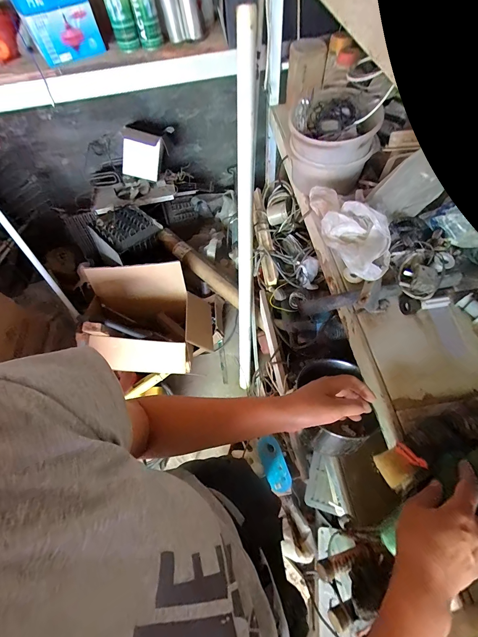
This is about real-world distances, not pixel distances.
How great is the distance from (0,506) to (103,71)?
1027 mm

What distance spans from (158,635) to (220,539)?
0.262ft

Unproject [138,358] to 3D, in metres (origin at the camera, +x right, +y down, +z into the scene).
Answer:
(-0.408, 0.164, 1.172)

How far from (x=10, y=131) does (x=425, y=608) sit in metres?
1.916

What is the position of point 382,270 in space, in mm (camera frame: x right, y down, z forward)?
(244, -83, 494)

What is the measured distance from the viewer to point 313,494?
105.6cm

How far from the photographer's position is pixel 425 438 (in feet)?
1.329

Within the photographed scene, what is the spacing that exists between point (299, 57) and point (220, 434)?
0.920m

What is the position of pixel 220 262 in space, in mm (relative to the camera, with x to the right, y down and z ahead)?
(-89, -271, 1411)

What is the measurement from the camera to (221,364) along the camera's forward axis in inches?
55.23

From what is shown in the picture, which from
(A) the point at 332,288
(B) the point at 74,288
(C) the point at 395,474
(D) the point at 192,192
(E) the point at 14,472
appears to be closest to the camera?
(E) the point at 14,472

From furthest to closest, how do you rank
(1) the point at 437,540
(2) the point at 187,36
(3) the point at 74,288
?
(3) the point at 74,288 > (2) the point at 187,36 > (1) the point at 437,540

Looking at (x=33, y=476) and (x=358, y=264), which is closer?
(x=33, y=476)

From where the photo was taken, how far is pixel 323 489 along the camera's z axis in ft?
3.439

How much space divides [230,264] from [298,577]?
4.103 feet

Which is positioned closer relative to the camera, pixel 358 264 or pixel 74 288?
pixel 358 264

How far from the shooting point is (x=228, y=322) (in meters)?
1.563

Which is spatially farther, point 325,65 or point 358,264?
point 325,65

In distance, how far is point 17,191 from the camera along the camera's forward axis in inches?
59.94

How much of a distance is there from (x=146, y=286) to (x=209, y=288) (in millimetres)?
312

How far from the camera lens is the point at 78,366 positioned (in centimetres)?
25.0

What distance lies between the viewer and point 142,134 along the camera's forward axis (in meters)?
1.302

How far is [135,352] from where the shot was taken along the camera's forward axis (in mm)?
1158
